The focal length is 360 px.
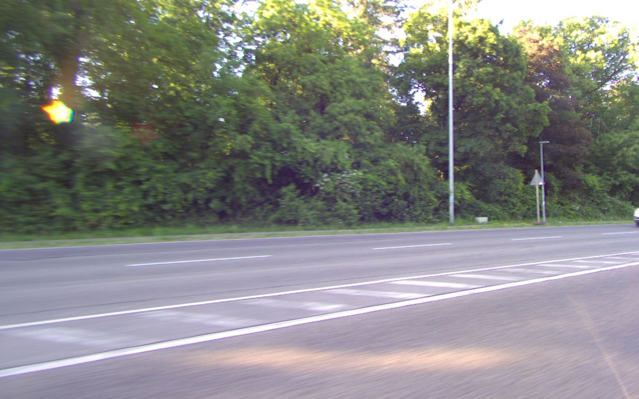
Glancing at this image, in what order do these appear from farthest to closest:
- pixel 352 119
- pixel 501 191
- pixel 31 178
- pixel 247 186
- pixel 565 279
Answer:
pixel 501 191 > pixel 352 119 > pixel 247 186 > pixel 31 178 > pixel 565 279

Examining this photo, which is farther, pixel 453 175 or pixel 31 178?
pixel 453 175

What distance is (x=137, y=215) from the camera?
1503cm

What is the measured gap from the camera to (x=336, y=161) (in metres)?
18.4

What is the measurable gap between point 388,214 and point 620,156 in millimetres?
23669

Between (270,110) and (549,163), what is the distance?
76.6 feet

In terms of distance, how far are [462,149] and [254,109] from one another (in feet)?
46.1

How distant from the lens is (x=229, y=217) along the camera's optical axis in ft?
57.0

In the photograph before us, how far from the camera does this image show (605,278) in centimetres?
651

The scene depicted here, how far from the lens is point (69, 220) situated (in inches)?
546

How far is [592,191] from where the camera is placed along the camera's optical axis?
2821 centimetres

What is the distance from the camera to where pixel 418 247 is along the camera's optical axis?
9.81 metres

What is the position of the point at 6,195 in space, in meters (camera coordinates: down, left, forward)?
(-0.13, 10.83, 13.17)

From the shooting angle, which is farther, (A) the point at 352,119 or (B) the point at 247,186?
(A) the point at 352,119

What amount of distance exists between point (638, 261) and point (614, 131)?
31610mm

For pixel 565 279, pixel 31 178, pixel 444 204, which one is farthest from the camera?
pixel 444 204

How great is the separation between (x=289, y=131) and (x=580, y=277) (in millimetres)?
13030

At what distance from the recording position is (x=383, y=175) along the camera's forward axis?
19860mm

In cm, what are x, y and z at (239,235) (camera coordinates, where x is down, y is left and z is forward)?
(114, 261, 1204)

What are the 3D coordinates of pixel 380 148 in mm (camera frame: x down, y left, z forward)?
(-2915, -3593, 21320)

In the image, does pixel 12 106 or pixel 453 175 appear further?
pixel 453 175

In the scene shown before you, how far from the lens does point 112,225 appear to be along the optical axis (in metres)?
14.6

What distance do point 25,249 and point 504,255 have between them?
11613 millimetres
